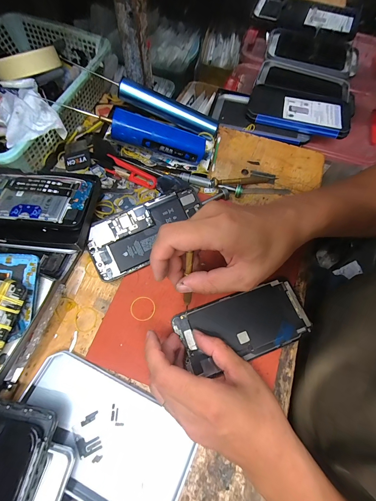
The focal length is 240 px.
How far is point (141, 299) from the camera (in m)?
0.29
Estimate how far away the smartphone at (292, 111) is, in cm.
44.1
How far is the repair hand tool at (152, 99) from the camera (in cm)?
36.5
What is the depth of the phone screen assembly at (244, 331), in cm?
28.6
